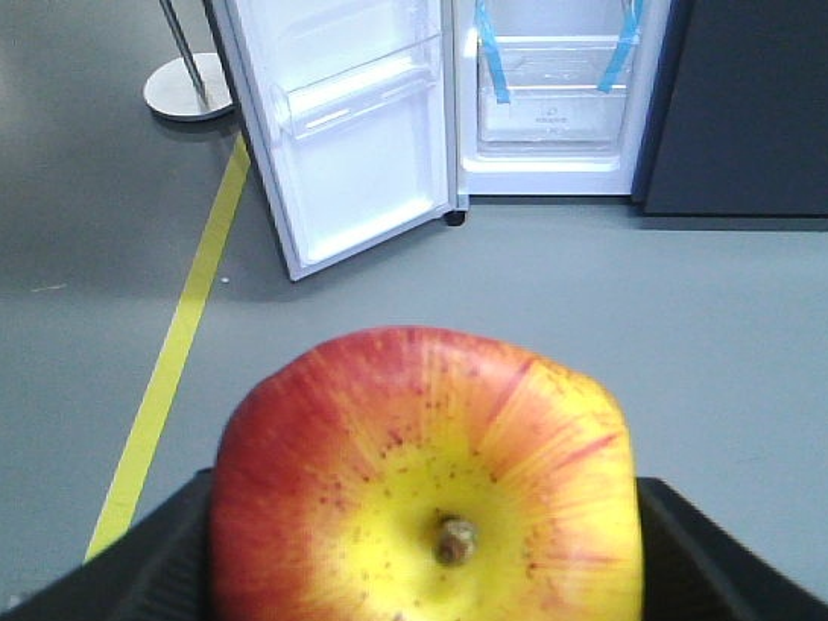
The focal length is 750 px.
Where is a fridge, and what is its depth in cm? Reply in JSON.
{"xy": [391, 110], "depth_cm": 128.5}
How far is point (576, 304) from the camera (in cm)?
144.4
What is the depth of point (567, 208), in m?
1.610
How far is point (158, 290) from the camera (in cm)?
152.7
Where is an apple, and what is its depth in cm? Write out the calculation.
Pixel: (427, 538)
Edges: (210, 527), (638, 527)
Apparent size = 638 - 210 = 428 px
Actual size ≈ 5.7 cm
Distance from the camera = focal length · actual size / apparent size = 750 · 5.7 / 428 = 10.0 cm
